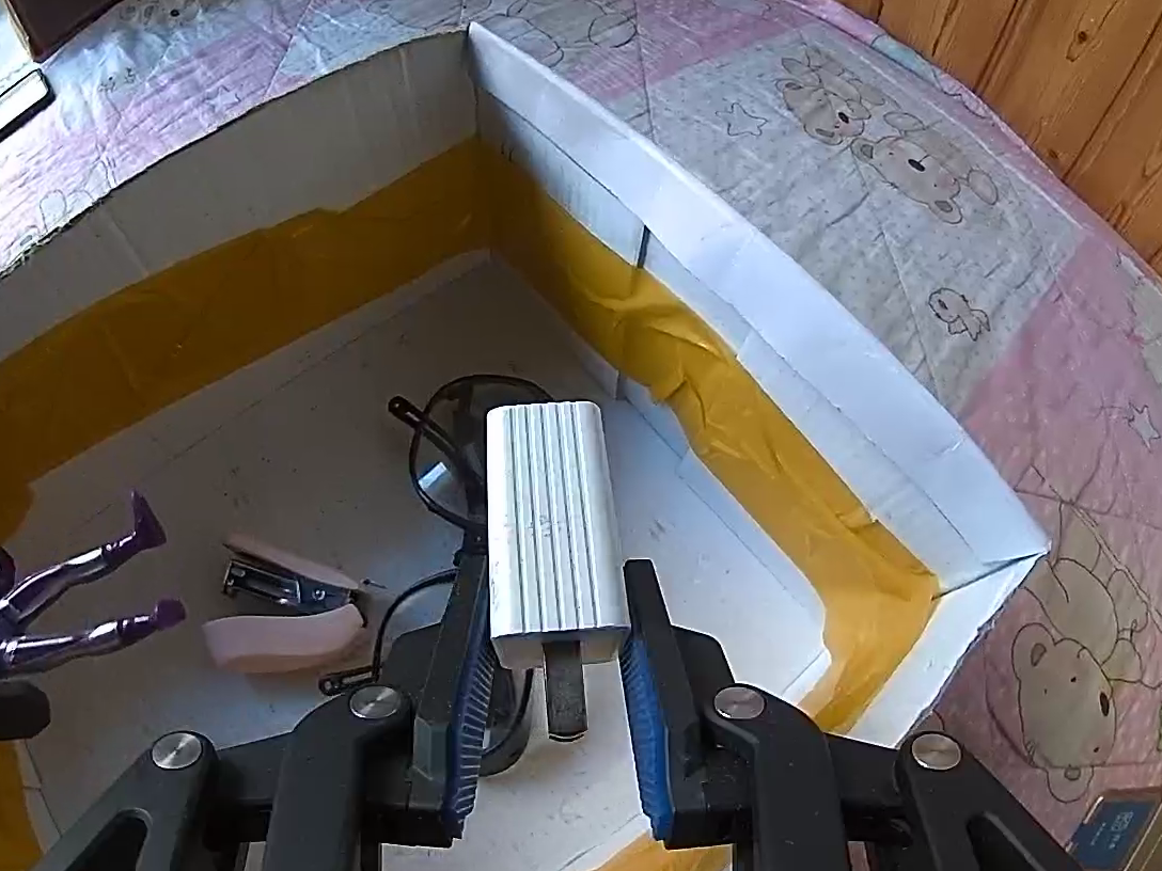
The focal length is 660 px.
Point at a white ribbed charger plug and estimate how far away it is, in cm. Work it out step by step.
Position in the image: (550, 528)
Edges: (489, 576), (621, 566)
Span in the image = √((621 − 489)² + (576 − 566)²) = 132 px
Actual span ≈ 2.1 cm
Depth = focal length × actual span ÷ span in the image = 660 × 2.1 ÷ 132 = 10.5 cm
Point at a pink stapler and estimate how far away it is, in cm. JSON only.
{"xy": [288, 592], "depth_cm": 20.3}
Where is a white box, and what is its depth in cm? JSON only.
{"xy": [769, 283], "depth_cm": 14.6}
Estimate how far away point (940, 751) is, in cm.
6.5
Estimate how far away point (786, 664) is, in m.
0.21
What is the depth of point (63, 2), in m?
0.41
